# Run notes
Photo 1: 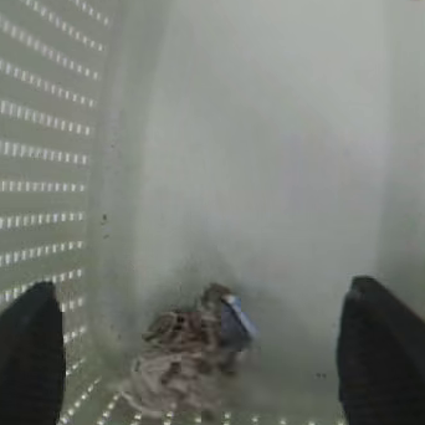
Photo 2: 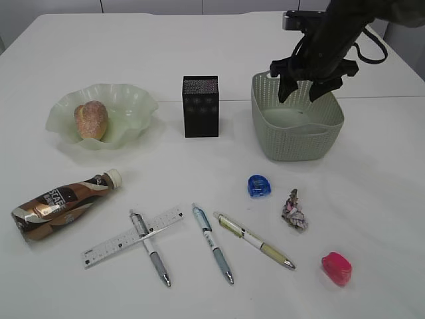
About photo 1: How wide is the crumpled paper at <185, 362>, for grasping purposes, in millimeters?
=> 37
